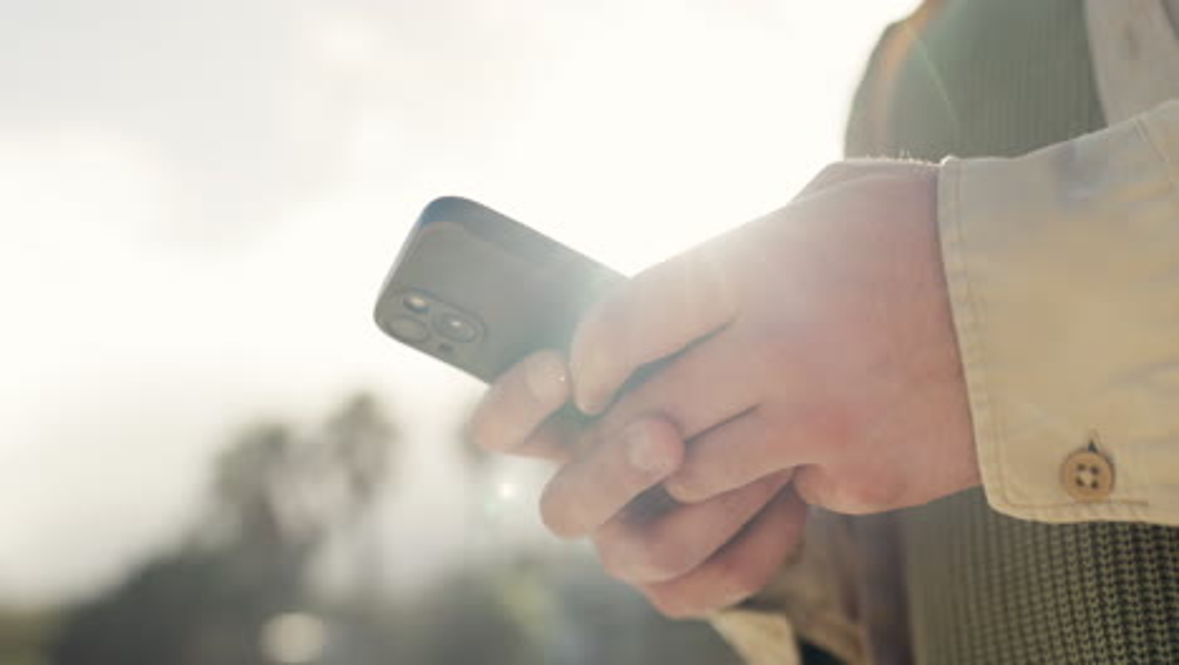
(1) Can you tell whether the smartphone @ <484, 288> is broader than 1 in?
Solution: yes
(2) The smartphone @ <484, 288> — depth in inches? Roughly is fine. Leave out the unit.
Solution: 15
